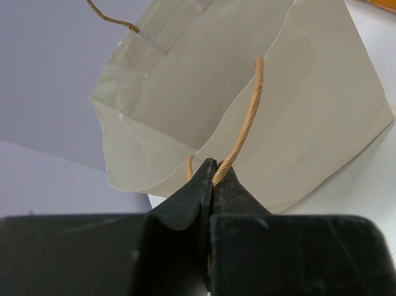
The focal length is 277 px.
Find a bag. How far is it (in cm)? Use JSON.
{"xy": [233, 79], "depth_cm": 37.7}
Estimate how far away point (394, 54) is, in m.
0.427
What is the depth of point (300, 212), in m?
0.420
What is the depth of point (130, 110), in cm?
32.2
